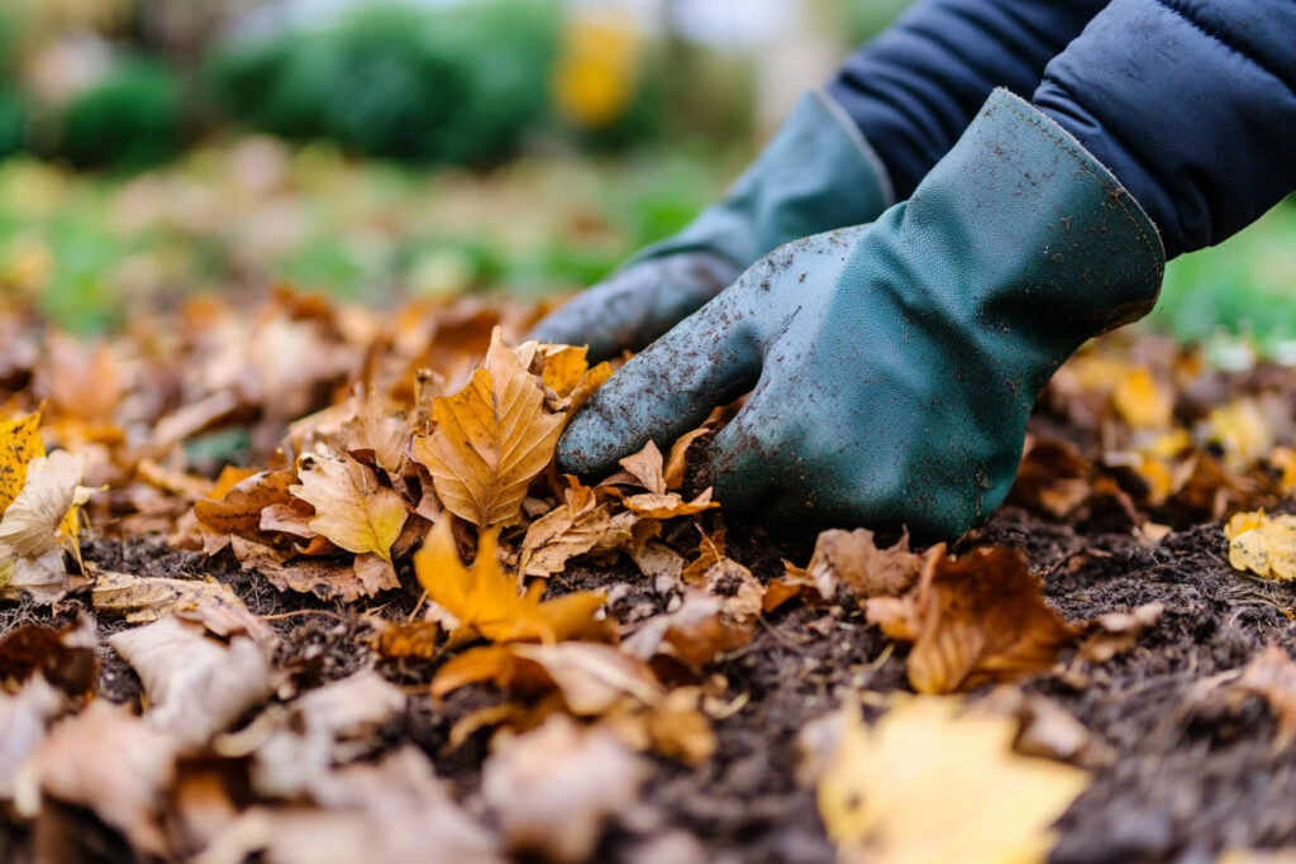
the green rubber glove at (896, 343) vs pixel (438, 569) nearer camera - Pixel (438, 569).
pixel (613, 456)/the brown dry leaf at (556, 668) farther from lens - Pixel (613, 456).
pixel (1218, 705) distance from viewpoint - 37 cm.
pixel (686, 287) camera depth - 62 cm.
